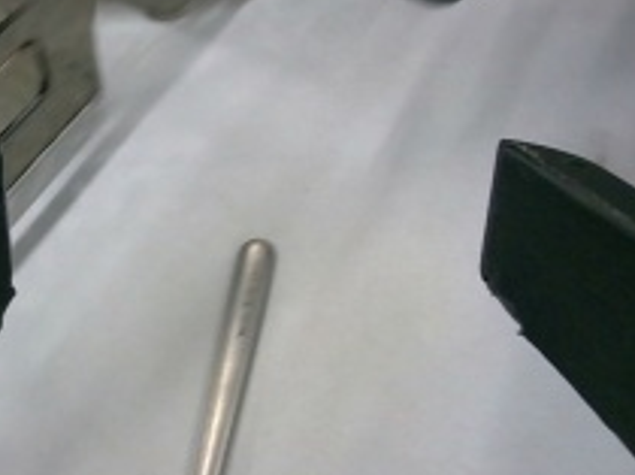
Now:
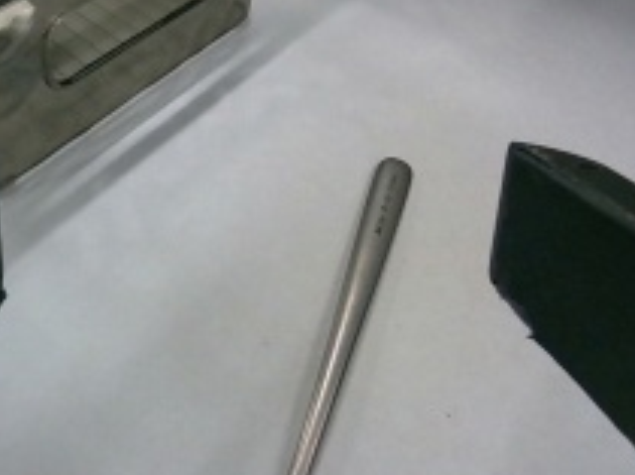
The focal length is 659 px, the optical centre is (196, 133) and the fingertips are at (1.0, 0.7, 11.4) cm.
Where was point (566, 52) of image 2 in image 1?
[429, 74]
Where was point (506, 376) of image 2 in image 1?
[370, 468]
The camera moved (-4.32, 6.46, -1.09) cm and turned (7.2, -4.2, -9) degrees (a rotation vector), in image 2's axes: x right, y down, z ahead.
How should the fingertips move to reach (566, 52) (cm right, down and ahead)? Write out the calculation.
Same point in image 1: (429, 74)
Lens distortion: small
With the camera's turn undone = (429, 74) rotated by (-7.2, 4.2, 9) degrees = (485, 198)
Parallax in y = 198 - 52 = 146 px
Pixels from centre = 198 - 133 = 65 px
Depth = (focal length · move down - pixels from centre · move ahead) / parallax = (659 · 6.46 - 65 · (-1.09)) / 146 = (4257.14 - (-70.85)) / 146 = 4327.99 / 146 = 29.6 cm
Right of the camera = (x - centre x) · depth / focal length = (566 - 196) · 29.6 / 659 = 16.6 cm
Down from the camera = (y - centre y) · depth / focal length = (52 - 133) · 29.6 / 659 = -3.6 cm
From the fingertips = (right, down, depth) - fingertips = (16.6, -3.6, 29.6) - (1.0, 0.7, 11.4) = (15.6, -4.3, 18.2) cm
Is that point where the fingertips would close? no
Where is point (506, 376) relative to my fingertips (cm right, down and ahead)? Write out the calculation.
Same point in image 1: (370, 468)
Lens distortion: small
With the camera's turn undone = (370, 468) rotated by (-7.2, 4.2, 9) degrees = (371, 619)
Parallax in y = 619 - 376 = 243 px
Pixels from centre = 619 - 133 = 486 px
Depth = (focal length · move down - pixels from centre · move ahead) / parallax = (659 · 6.46 - 486 · (-1.09)) / 243 = (4257.14 - (-529.74)) / 243 = 4786.88 / 243 = 19.7 cm
Right of the camera = (x - centre x) · depth / focal length = (506 - 196) · 19.7 / 659 = 9.3 cm
Down from the camera = (y - centre y) · depth / focal length = (376 - 133) · 19.7 / 659 = 7.3 cm
From the fingertips = (right, down, depth) - fingertips = (9.3, 7.3, 19.7) - (1.0, 0.7, 11.4) = (8.3, 6.6, 8.3) cm
Is that point where the fingertips would close? no
